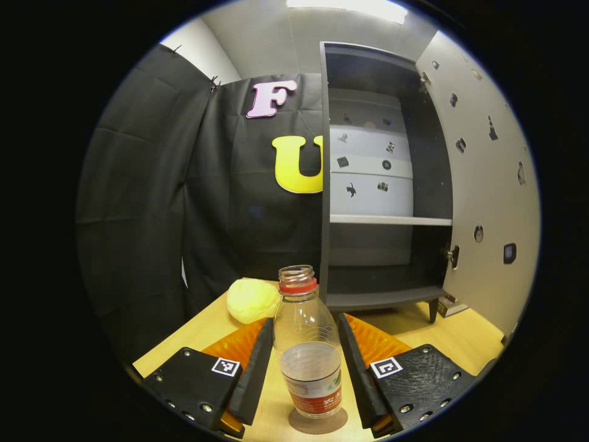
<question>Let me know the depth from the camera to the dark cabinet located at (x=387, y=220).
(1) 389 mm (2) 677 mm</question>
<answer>(1) 389 mm</answer>
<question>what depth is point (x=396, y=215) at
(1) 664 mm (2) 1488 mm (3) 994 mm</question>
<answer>(1) 664 mm</answer>
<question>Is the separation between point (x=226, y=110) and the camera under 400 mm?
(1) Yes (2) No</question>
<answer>(2) No</answer>
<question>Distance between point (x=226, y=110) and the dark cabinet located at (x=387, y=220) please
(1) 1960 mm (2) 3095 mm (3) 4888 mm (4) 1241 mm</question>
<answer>(4) 1241 mm</answer>
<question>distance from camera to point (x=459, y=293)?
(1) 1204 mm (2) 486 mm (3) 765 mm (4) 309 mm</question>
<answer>(4) 309 mm</answer>
